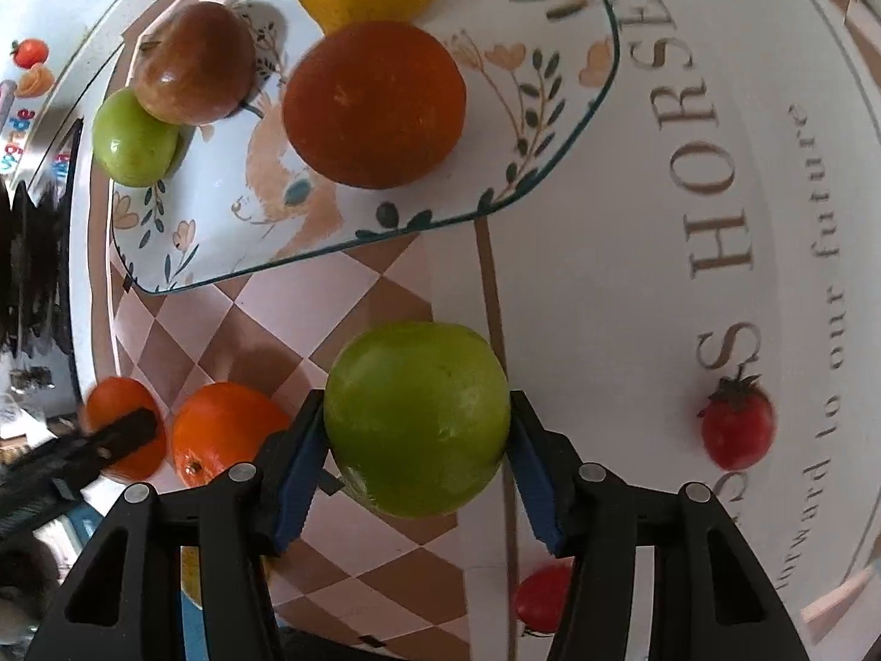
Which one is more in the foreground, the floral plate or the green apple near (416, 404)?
Pretty sure it's the green apple.
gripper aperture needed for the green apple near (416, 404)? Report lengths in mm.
Maybe 50 mm.
